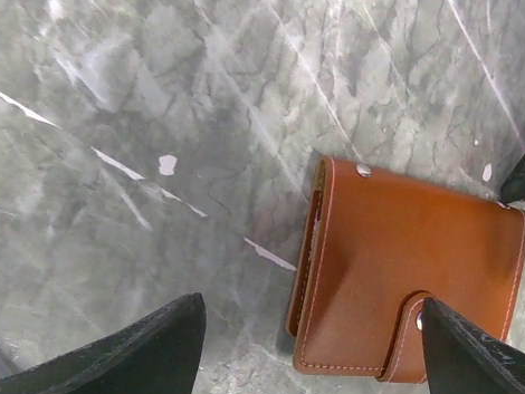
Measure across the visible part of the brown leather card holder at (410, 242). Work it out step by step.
Real size ≈ 8.2 cm
Edges: (388, 381), (426, 182)
Size in the image = √((426 − 388)² + (381 − 182)²) = 203 px
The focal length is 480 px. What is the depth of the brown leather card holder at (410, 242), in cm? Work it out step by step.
Distance from the camera = focal length × real size / size in the image = 480 × 8.2 / 203 = 19.4 cm
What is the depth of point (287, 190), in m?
0.185
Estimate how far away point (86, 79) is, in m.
0.153
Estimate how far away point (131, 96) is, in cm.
15.9
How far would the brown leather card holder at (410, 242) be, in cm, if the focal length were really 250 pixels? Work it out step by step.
Distance from the camera = focal length × real size / size in the image = 250 × 8.2 / 203 = 10.1 cm
